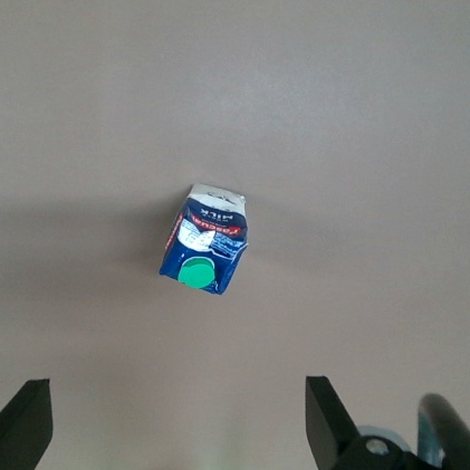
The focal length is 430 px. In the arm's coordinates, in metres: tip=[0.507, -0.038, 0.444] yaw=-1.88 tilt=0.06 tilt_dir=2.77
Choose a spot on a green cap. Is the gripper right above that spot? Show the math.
Green cap: pixel (198, 269)
Going straight down, the gripper lands at: (193, 246)
Gap right in the picture ≈ 0.004 m
Gap up in the picture ≈ -0.023 m
Picture right, in the arm's axes = (cos(yaw), sin(yaw)) = (cos(-1.88), sin(-1.88)) = (-0.304, -0.953)
Picture up, in the arm's axes = (-sin(yaw), cos(yaw)) = (0.953, -0.304)
Move = gap right * picture right + gap up * picture up = 0.004 * (-0.304, -0.953) + (-0.023) * (0.953, -0.304) = (-0.023, 0.003) m
New position = tip + move = (0.507, -0.038) + (-0.023, 0.003) = (0.484, -0.035) m
Distance to move = sqrt((-0.023)^2 + 0.003^2) = 0.023 m
Lined up (within 0.02 m)? 0.023 >= 0.02, so no
